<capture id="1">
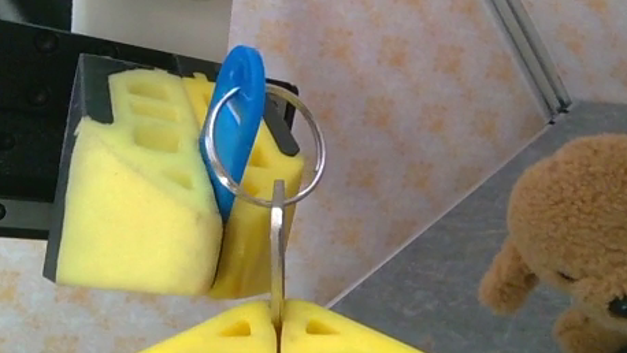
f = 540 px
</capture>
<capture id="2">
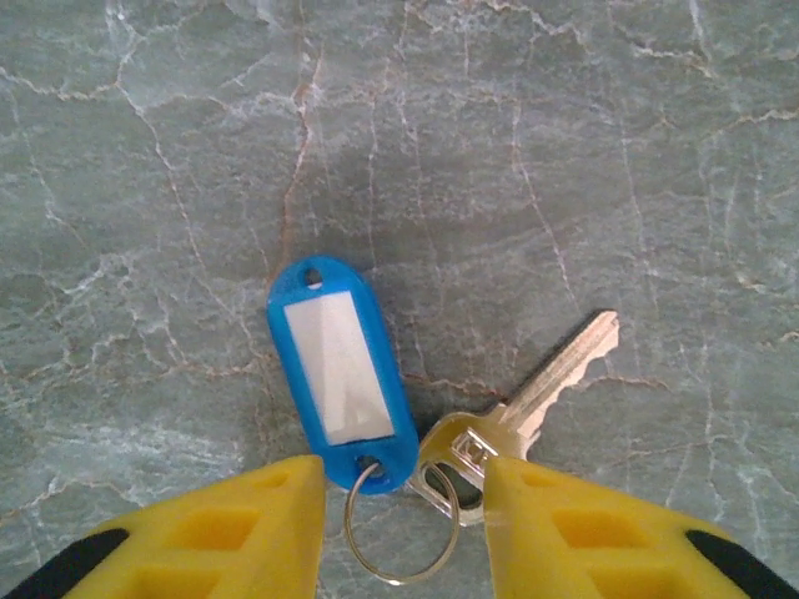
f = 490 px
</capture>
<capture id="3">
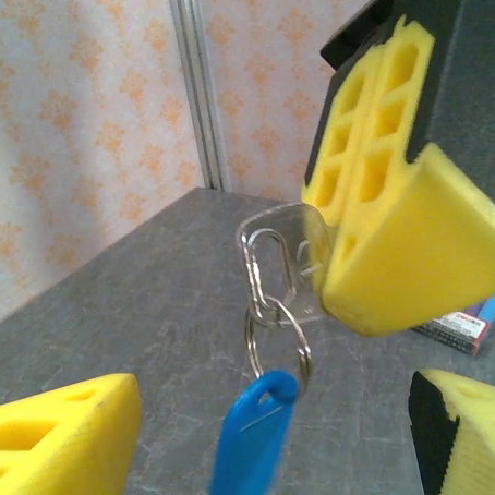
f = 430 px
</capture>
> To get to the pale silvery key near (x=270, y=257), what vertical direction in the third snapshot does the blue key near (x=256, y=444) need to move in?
up
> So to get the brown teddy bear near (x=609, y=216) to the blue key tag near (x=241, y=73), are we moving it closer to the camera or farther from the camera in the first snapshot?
closer
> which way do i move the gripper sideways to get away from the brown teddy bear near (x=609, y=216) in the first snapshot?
left
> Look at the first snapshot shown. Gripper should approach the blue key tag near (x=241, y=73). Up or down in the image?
up
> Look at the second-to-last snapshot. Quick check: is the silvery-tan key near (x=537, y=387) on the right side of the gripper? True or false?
true
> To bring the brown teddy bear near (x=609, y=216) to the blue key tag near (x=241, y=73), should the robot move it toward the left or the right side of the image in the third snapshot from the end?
left
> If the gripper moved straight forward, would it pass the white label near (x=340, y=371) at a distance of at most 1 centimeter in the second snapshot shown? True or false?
false
